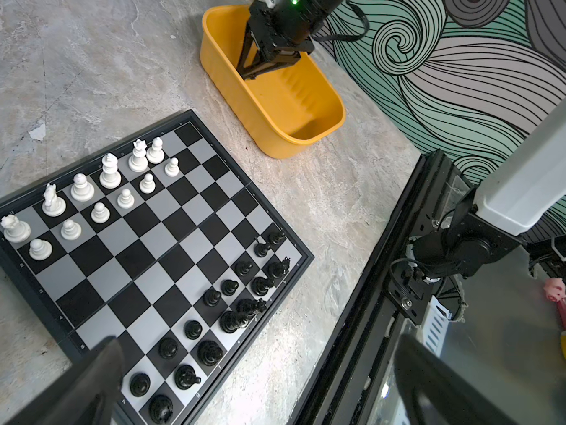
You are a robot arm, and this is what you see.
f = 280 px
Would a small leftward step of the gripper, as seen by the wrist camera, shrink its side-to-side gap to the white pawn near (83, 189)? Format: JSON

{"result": "yes"}

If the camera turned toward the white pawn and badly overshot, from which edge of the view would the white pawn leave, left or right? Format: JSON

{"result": "right"}

